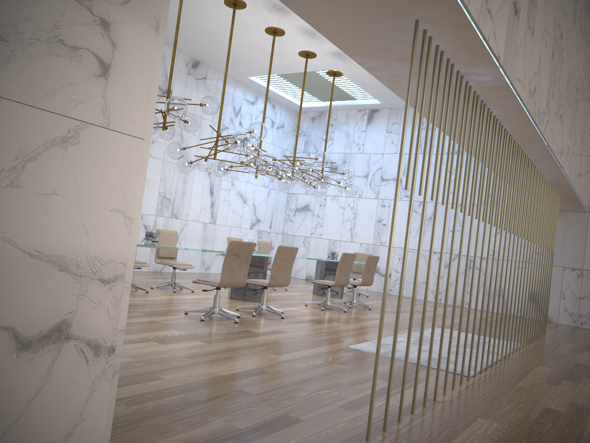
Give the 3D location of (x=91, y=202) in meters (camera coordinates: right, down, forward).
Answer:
(-0.40, -0.04, 1.00)

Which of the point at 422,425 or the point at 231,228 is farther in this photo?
the point at 231,228

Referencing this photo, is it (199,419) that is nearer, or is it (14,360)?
(14,360)

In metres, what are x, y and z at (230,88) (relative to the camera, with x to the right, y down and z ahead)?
(-1.64, -3.40, 13.07)

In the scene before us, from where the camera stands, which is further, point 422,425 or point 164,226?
point 164,226

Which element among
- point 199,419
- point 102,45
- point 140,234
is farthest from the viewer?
point 140,234

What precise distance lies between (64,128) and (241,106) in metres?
12.9

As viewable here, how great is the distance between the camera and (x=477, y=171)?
14.3ft

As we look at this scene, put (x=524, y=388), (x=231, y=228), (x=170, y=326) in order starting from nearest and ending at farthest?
(x=524, y=388), (x=170, y=326), (x=231, y=228)

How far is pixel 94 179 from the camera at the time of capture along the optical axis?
101cm

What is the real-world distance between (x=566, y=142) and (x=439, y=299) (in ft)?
21.2

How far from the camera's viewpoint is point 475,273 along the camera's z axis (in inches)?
485

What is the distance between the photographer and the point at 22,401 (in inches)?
36.3

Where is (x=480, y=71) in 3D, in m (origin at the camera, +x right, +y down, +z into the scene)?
(1.39, -1.12, 3.81)

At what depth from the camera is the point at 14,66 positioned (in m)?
0.86

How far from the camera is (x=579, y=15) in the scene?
7050 millimetres

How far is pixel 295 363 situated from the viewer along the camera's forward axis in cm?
456

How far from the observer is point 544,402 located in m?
4.28

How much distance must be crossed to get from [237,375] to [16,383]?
3.14m

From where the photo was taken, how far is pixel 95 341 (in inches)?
41.0

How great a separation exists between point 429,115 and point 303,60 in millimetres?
8366

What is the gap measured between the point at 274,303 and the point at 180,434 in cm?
595

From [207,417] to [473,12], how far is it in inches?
111
